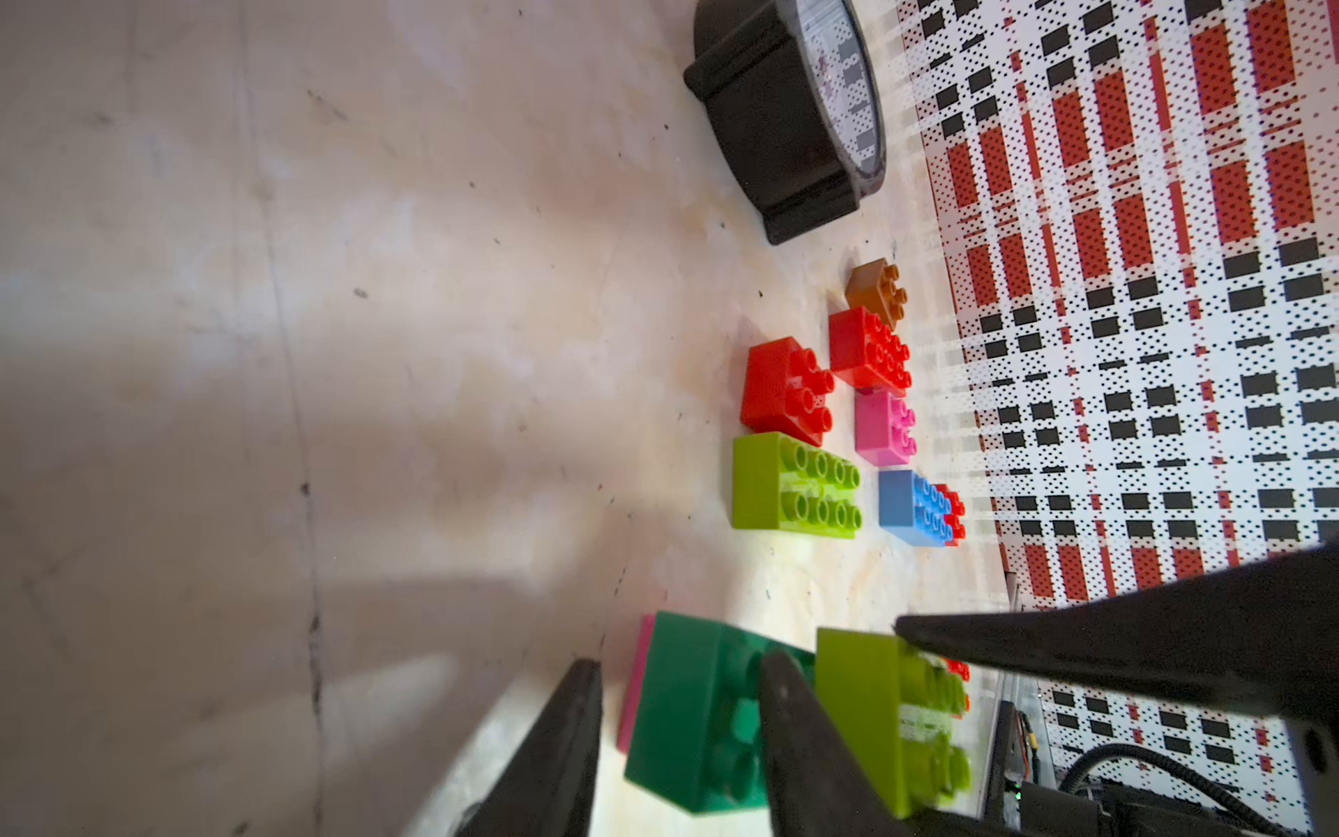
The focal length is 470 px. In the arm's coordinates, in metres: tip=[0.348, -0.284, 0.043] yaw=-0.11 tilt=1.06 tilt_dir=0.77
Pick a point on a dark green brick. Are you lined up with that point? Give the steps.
Dark green brick: pixel (688, 725)
Going straight down, the gripper lands at: (676, 680)
Offset right in the picture ≈ 0.001 m
Offset up in the picture ≈ -0.007 m
Picture right, in the arm's axes = (cos(yaw), sin(yaw)) = (cos(-0.11), sin(-0.11)) = (0.994, -0.110)
Picture up, in the arm's axes = (-sin(yaw), cos(yaw)) = (0.110, 0.994)
Move = offset right × picture right + offset up × picture up = 0.001 × (0.994, -0.110) + (-0.007) × (0.110, 0.994) = (0.000, -0.007) m
New position = tip + move = (0.348, -0.284) + (0.000, -0.007) = (0.348, -0.291) m
Length of the move = √(0.000² + (-0.007)²) = 0.007 m
Lined up (within 0.02 m)? 0.007 < 0.02, so yes
